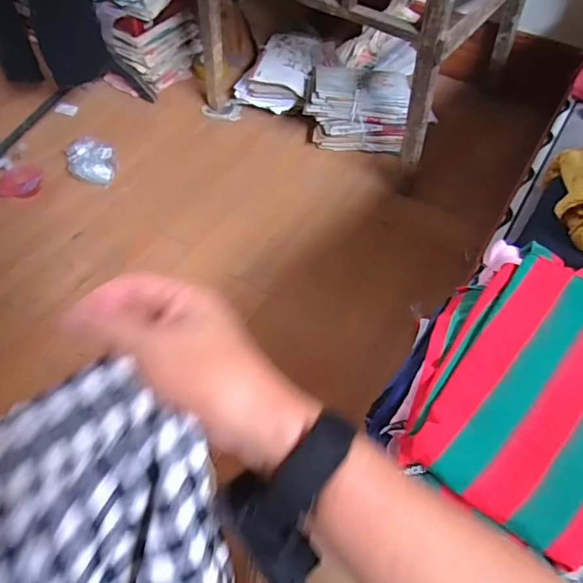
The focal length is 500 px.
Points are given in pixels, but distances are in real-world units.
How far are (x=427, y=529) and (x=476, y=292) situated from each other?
0.362 metres

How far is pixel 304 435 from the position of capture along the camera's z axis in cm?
25.5

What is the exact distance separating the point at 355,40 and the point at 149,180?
0.931 meters

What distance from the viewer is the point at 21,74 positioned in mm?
1689

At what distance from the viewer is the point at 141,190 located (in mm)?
1612

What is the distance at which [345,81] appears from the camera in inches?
63.76

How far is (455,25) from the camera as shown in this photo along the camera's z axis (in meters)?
1.159

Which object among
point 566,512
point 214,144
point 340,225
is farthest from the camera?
point 214,144

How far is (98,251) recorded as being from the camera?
4.749ft

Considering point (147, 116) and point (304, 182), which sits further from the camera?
point (147, 116)

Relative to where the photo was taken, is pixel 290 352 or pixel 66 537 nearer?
pixel 66 537

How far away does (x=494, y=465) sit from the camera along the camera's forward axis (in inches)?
17.72

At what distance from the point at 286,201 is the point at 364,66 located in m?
0.634

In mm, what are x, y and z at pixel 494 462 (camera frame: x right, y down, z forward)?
(182, 154, 451)

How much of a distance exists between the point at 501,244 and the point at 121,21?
1.585 meters

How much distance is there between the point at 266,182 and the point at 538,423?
1.282 meters

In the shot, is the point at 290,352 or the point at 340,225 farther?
the point at 340,225

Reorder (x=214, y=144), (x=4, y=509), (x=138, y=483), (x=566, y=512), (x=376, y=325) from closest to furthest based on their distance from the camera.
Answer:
(x=4, y=509)
(x=138, y=483)
(x=566, y=512)
(x=376, y=325)
(x=214, y=144)

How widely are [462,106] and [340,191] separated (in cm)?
70.6

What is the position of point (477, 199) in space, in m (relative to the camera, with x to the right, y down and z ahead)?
(0.561, -0.277, 1.513)

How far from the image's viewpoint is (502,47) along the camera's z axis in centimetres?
169.8

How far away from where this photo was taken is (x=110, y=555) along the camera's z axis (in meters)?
0.297

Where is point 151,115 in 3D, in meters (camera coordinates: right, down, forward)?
(-0.511, -0.641, 1.826)
